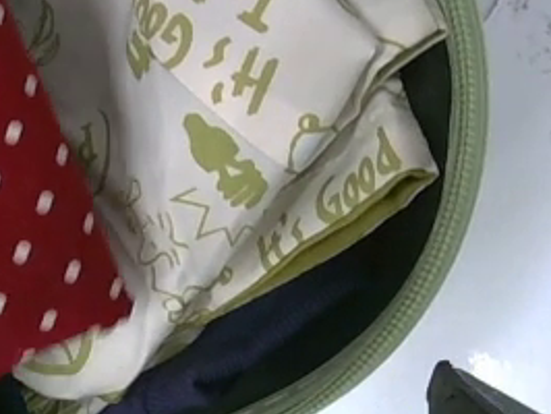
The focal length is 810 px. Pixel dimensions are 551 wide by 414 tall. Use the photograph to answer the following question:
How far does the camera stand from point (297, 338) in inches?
8.48

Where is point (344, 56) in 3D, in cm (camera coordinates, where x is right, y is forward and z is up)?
(1.5, 18.3, 3.2)

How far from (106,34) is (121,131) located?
0.99 inches

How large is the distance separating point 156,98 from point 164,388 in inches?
3.17

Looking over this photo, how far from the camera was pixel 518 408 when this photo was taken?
0.397ft

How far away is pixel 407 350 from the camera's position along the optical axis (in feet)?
0.96

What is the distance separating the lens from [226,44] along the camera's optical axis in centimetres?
18.8

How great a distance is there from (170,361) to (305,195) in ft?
0.21

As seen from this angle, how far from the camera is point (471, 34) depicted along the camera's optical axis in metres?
0.18

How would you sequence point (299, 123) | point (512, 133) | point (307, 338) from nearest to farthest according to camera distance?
point (299, 123) → point (307, 338) → point (512, 133)

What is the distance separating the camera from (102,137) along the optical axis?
21.4 centimetres

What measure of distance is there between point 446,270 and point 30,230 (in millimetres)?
96

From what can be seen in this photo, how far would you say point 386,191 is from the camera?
194mm

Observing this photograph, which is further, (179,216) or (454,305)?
(454,305)

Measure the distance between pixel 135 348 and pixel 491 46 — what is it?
6.28 inches

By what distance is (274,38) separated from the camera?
0.18 meters

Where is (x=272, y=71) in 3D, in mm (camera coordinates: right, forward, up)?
(-1, 186, 30)

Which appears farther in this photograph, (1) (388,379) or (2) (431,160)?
(1) (388,379)

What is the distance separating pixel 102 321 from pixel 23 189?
0.04m

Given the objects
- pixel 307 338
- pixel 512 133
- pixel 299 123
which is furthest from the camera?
pixel 512 133

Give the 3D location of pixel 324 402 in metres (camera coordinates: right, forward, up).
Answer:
(0.011, 0.182, -0.044)

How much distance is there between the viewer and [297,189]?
195 mm

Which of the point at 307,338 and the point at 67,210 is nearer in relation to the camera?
the point at 67,210
